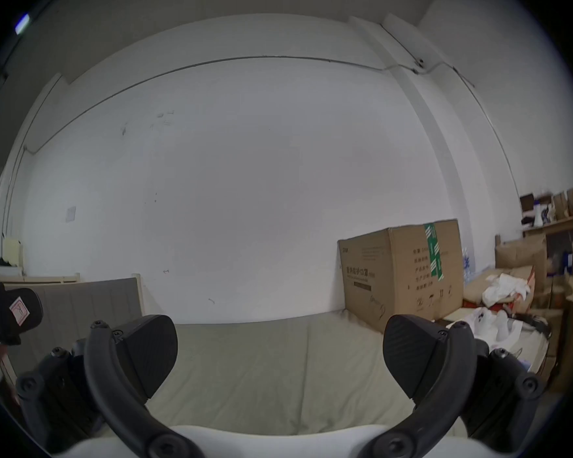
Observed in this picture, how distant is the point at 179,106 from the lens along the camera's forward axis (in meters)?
1.37

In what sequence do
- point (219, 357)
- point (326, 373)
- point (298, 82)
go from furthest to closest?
point (298, 82) > point (219, 357) > point (326, 373)

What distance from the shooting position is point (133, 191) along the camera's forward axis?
119.7 centimetres

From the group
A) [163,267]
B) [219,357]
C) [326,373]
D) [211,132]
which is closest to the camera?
[326,373]

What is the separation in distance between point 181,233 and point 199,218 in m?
0.17

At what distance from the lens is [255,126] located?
1378 mm

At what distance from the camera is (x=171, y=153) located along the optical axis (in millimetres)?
1280

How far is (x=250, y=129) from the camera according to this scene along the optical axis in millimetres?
1370

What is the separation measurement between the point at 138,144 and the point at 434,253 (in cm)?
237.8

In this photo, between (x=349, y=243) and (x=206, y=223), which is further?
(x=206, y=223)

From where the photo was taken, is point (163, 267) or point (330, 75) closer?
point (163, 267)

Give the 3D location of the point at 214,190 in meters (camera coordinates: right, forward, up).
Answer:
(-0.522, 1.264, 0.279)

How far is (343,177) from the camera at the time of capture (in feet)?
4.48

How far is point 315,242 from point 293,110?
116.6 cm

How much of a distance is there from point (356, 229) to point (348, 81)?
170.3 centimetres

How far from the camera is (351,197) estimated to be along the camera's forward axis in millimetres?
1347

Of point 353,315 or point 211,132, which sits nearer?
point 353,315

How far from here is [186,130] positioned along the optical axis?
1326mm

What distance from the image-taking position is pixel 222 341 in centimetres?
81.4

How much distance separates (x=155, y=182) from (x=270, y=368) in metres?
1.51

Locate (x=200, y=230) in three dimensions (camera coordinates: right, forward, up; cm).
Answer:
(-60.1, 121.2, -0.9)

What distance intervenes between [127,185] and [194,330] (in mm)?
1337

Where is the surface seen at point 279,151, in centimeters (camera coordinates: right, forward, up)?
(-5.3, 135.5, 59.6)
